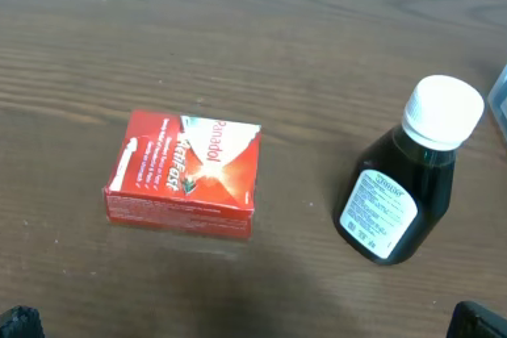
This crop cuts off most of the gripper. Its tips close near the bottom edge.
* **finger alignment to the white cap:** Right 9.0 centimetres, then up 1.7 centimetres.
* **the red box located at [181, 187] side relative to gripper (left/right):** Left.
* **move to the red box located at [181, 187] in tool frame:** Left 3.0 centimetres, then down 4.0 centimetres, then forward 14.4 centimetres.
